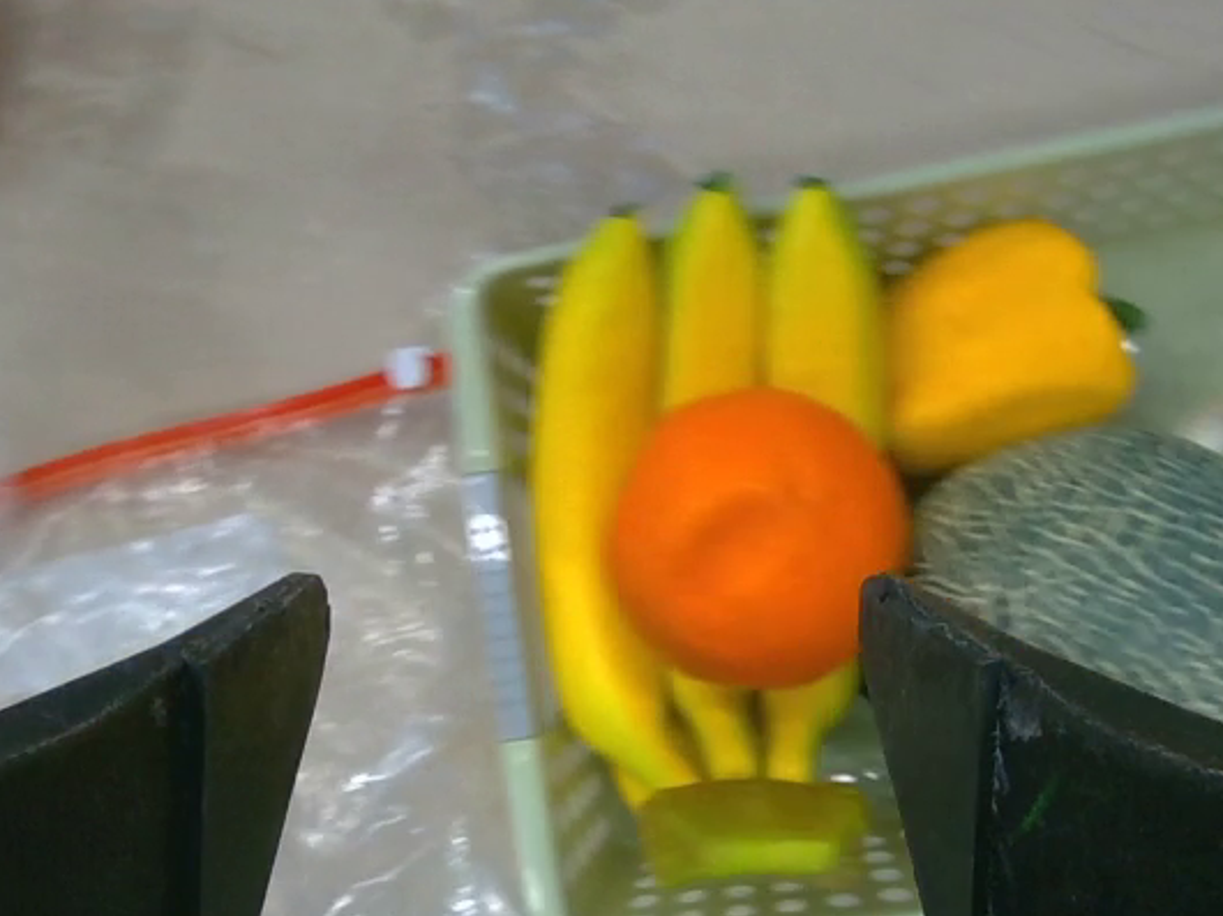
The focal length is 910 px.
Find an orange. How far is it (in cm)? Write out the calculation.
Position in the image: (753, 534)
Edges: (684, 671), (825, 406)
Apparent size = sqrt((825 - 684)^2 + (671 - 406)^2) = 300 px
Actual size: about 7.3 cm
Depth = focal length * actual size / apparent size = 910 * 7.3 / 300 = 22.1 cm
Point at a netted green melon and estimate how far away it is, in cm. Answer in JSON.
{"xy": [1138, 591], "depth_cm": 19.6}
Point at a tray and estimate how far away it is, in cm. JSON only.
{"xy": [515, 718], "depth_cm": 26.2}
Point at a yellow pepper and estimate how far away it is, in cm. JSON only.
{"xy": [995, 344], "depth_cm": 26.8}
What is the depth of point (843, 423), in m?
0.221
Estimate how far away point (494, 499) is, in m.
0.270
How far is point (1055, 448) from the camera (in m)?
0.229
